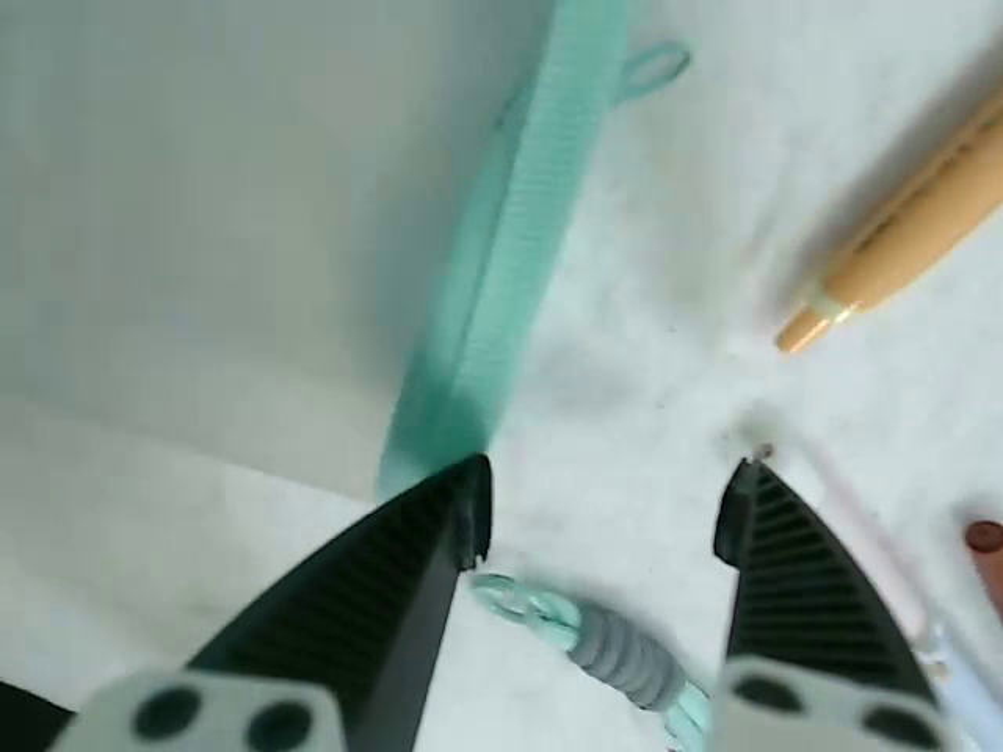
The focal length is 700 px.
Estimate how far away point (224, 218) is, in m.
0.13
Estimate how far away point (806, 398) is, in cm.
14.1
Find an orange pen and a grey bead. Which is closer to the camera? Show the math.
Orange pen: pixel (894, 235), depth ≈ 11.8 cm
Grey bead: pixel (611, 649), depth ≈ 18.6 cm
Comparison: 11.8 < 18.6
Closer: orange pen
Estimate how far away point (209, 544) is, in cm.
19.5
